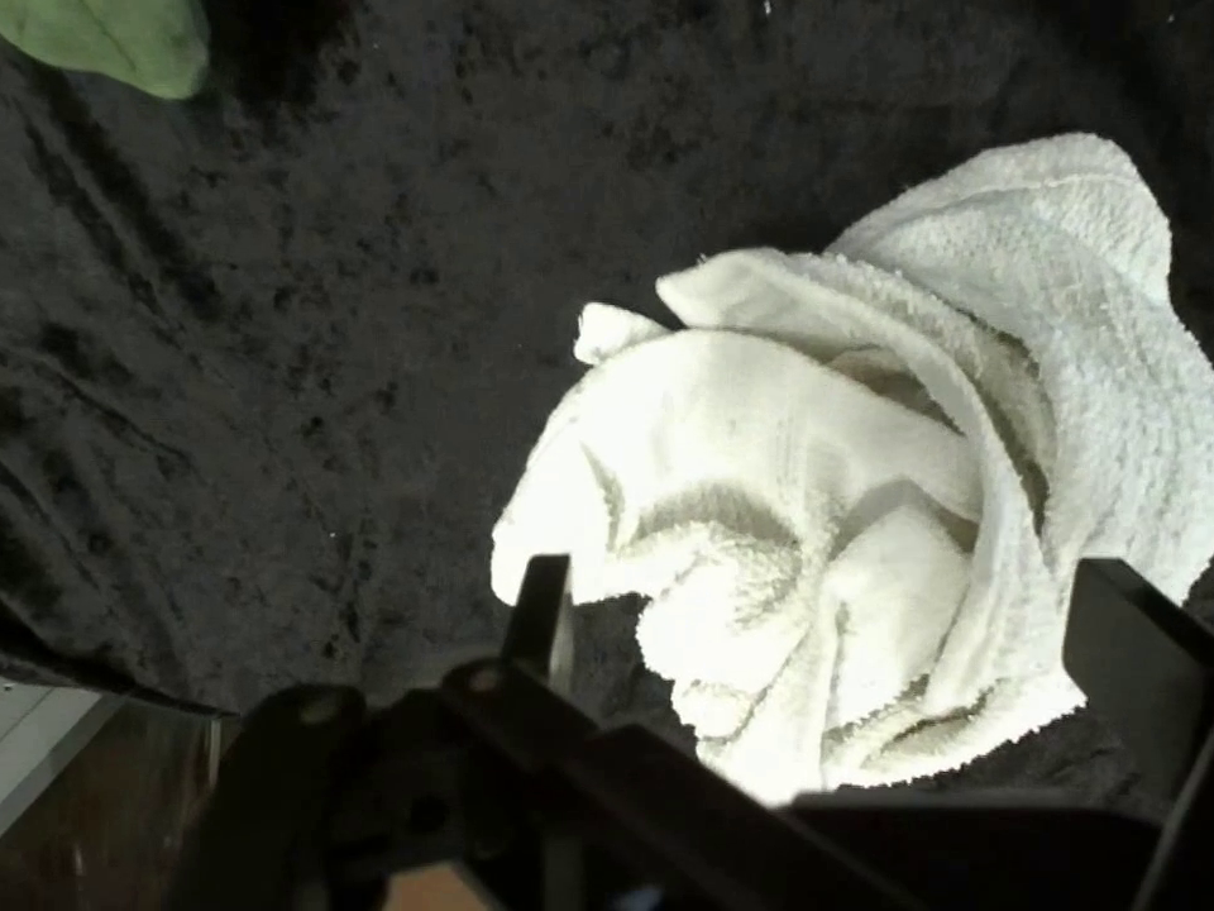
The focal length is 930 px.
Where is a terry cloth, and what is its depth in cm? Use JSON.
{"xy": [823, 444], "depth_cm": 20.1}
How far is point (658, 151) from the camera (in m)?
0.226
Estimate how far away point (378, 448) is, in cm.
28.1
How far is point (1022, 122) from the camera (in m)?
0.210
